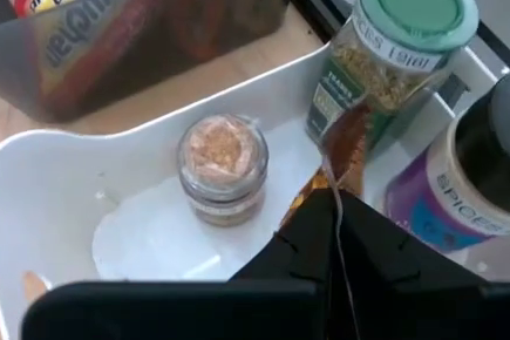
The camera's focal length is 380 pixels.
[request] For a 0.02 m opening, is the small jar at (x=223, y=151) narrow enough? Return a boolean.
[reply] False
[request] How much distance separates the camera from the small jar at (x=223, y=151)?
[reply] 0.156 m.
